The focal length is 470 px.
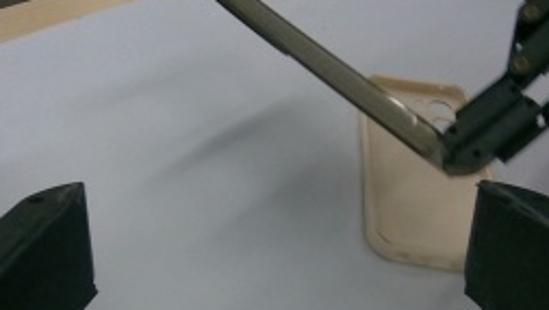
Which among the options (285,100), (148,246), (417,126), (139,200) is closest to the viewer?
(417,126)

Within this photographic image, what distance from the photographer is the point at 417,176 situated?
12.51 inches

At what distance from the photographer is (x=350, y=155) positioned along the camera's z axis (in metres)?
0.328

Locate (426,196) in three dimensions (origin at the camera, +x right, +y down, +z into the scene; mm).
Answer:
(96, 26, 305)

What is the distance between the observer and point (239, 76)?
378 mm

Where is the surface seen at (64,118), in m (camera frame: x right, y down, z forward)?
(-0.146, -0.026, 0.318)

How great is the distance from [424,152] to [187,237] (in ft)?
0.441

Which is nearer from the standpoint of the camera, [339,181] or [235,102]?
[339,181]

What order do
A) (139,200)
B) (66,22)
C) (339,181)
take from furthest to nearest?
(66,22)
(339,181)
(139,200)

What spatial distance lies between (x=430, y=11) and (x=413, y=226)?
0.288 m

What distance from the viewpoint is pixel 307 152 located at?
1.060 ft

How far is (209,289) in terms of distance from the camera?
0.783 feet

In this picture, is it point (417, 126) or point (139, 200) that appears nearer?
point (417, 126)

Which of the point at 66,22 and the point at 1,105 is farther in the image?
the point at 66,22

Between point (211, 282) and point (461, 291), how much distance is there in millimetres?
135

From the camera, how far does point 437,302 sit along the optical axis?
251mm

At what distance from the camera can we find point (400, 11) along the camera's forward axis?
1.592 feet

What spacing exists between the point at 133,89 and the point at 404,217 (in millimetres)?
214

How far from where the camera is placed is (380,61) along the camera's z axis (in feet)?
1.368

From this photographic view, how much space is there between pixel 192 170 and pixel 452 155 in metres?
0.162

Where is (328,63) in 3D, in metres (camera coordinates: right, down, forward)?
(0.022, -0.038, 0.199)

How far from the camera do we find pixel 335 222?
28.2 centimetres

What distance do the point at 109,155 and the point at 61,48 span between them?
5.38 inches
